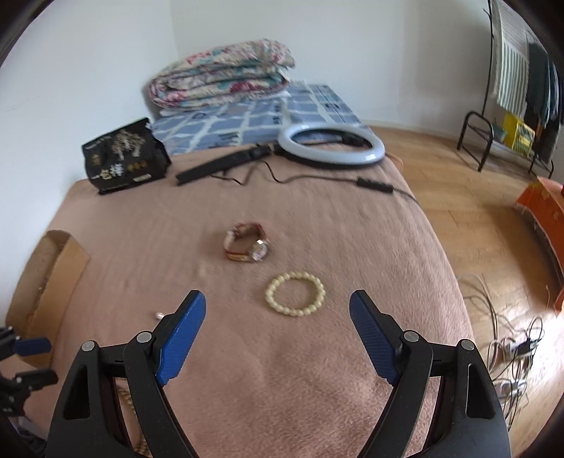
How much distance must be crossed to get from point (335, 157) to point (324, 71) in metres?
1.23

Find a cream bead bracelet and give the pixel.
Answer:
(295, 293)

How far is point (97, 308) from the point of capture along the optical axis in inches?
8.94

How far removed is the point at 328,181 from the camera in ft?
1.23

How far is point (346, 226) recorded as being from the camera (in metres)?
0.30

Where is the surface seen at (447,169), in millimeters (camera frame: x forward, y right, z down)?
(973, 1032, -390)

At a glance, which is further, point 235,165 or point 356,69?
point 356,69

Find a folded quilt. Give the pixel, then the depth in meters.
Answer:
(222, 74), 0.811 meters

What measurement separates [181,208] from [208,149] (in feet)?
0.73

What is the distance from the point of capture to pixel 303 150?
402mm

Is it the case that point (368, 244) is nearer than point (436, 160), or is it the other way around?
point (368, 244)

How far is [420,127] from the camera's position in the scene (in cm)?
131.8

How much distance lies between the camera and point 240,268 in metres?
0.27

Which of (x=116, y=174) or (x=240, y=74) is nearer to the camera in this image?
(x=116, y=174)

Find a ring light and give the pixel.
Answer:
(331, 145)

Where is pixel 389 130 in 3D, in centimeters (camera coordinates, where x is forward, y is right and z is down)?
(133.3, 83.8, -77.3)

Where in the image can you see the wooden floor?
(476, 211)

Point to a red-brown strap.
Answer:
(247, 242)

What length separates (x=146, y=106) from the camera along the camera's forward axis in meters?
0.87

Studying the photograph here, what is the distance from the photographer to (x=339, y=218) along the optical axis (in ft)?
1.02

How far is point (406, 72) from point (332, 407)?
1.81m

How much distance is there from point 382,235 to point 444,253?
0.11 metres
